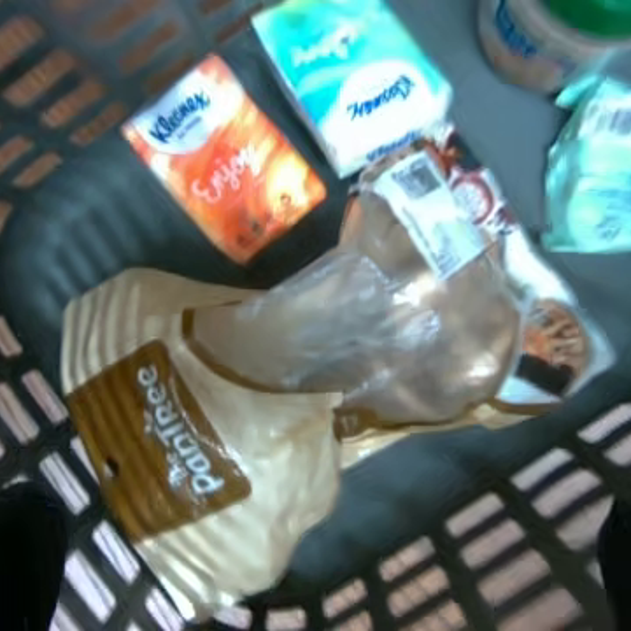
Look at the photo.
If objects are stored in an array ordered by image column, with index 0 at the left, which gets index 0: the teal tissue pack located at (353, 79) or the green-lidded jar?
the teal tissue pack

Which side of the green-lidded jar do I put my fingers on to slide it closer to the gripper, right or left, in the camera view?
right

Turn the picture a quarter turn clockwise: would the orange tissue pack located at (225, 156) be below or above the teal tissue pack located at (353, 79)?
above

